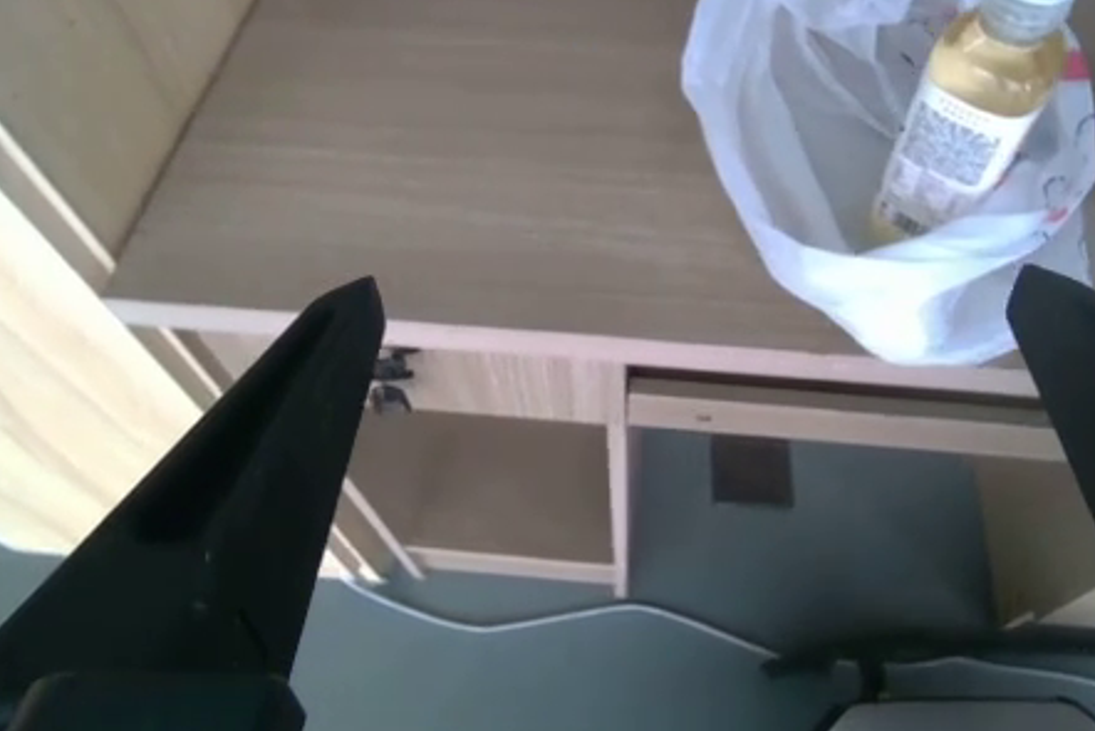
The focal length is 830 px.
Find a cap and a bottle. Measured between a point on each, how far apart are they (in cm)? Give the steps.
Cap: at (1026, 6), depth: about 37.4 cm
Bottle: at (999, 55), depth: about 39.7 cm
Offset in the image plane: about 1.5 cm
Depth offset = 39.7 - 37.4 = 2.3 cm
Distance = sqrt(offset in the image plane^2 + depth offset^2) = sqrt(1.5^2 + 2.3^2) = 2.7 cm
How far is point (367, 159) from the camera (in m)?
0.55
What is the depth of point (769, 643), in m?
1.05
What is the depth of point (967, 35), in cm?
40.5
